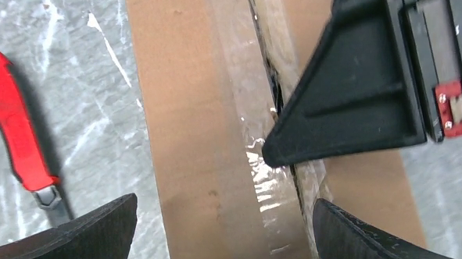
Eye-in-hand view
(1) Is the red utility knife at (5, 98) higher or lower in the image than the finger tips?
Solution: higher
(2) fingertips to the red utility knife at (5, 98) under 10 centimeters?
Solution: no
